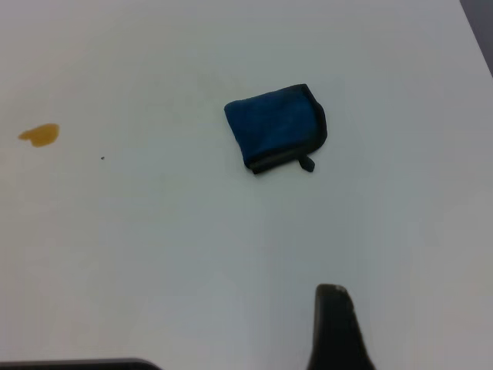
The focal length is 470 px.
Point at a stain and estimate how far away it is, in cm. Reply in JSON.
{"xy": [40, 135], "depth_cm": 60.5}
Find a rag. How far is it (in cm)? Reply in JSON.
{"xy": [276, 128], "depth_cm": 57.0}
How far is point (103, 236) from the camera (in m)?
0.524
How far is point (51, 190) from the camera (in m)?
0.559
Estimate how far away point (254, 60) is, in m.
0.658
